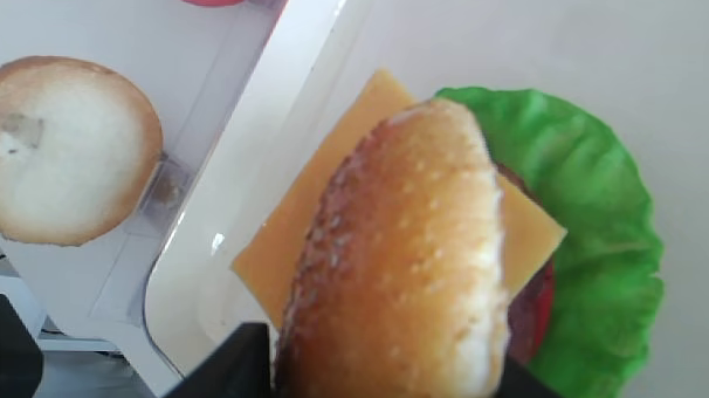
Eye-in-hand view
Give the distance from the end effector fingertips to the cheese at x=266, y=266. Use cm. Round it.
~9 centimeters
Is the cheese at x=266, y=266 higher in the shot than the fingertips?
yes
